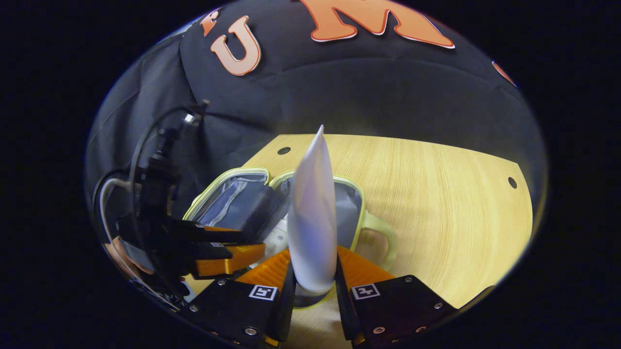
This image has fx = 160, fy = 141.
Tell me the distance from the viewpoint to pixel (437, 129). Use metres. About 0.326m.
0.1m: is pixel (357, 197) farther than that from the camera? Yes.
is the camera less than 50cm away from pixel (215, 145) No.
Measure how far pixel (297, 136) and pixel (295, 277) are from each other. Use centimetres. About 63.7cm.
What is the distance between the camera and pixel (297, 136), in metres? About 0.660m.
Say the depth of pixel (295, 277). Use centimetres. About 9.4cm.
